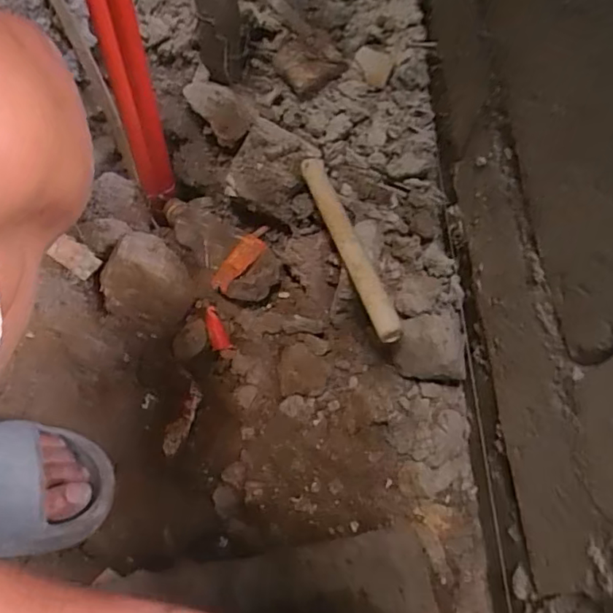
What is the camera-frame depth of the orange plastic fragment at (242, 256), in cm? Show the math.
Edge pixels: (265, 227), (215, 289)
True size across the line of sight ≈ 9.3 cm
Size in the image = √((265 - 215)² + (289 - 227)²) = 80 px
Focal length ≈ 570 px
Depth = focal length × true size / size in the image = 570 × 9.3 / 80 = 66.3 cm
